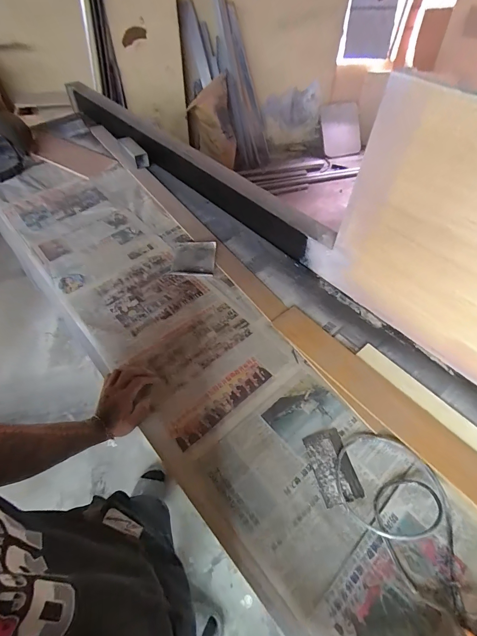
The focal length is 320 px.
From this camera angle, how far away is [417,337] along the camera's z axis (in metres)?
0.739

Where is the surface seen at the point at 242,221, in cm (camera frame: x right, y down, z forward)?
(1.3, -31.6, 105.1)

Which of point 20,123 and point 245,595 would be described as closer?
point 245,595

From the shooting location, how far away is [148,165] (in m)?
1.191

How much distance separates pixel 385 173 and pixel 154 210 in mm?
706

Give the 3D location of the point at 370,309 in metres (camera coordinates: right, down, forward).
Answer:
(0.325, -0.020, 0.795)

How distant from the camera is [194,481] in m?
0.559

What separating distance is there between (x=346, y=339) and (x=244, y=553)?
1.516 ft

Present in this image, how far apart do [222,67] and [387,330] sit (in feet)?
7.847

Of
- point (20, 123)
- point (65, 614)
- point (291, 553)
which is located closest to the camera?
point (65, 614)

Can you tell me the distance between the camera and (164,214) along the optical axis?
101.7 cm

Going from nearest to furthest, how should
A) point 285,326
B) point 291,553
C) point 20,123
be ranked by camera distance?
1. point 291,553
2. point 285,326
3. point 20,123

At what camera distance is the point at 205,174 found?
1044 millimetres

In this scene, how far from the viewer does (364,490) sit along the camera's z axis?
54.3 cm

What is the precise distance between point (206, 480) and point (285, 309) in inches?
16.43

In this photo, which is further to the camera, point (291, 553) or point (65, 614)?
point (291, 553)

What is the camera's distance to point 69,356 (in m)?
1.678

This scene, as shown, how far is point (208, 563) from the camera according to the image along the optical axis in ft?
3.734

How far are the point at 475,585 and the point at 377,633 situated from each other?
0.165 metres

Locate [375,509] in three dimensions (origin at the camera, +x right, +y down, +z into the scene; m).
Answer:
(0.226, 0.316, 0.532)

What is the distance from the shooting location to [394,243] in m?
0.649

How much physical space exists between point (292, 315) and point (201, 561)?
97.6cm

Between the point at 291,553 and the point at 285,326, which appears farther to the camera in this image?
the point at 285,326
